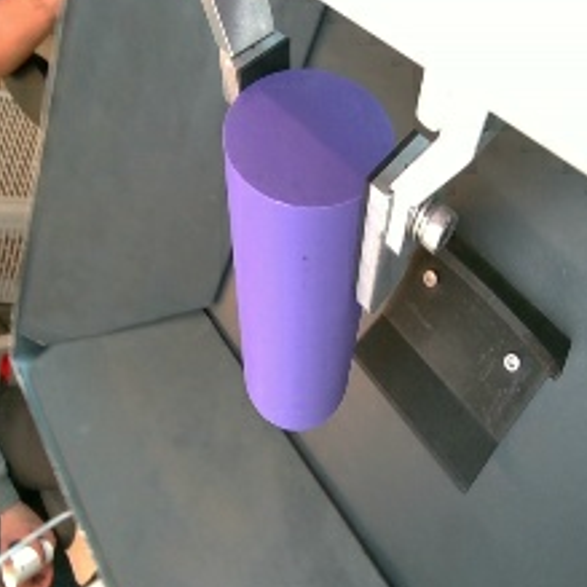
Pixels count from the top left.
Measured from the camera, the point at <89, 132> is 42.4 cm away.
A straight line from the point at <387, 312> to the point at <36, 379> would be 42.4 cm long.
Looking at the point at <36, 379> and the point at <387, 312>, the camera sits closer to the point at <387, 312>.
